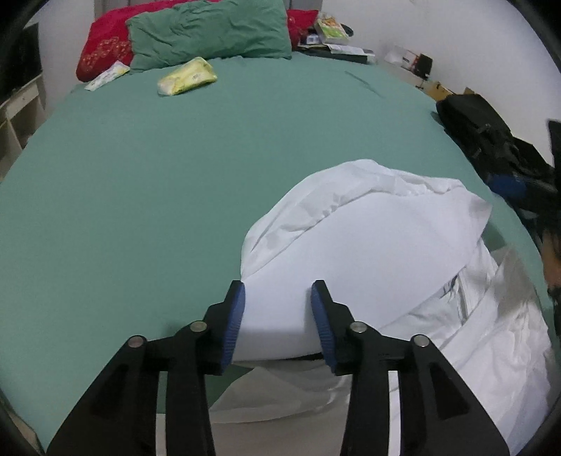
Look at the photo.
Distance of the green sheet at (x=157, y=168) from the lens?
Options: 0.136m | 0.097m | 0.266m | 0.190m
0.190m
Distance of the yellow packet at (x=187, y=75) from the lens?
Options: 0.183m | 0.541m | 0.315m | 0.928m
0.315m
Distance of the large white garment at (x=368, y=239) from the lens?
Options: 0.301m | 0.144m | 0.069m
0.144m
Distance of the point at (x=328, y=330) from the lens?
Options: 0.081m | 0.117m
0.081m
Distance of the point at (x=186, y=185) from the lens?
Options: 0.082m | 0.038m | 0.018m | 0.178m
0.178m
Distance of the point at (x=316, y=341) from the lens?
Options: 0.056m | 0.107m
0.107m
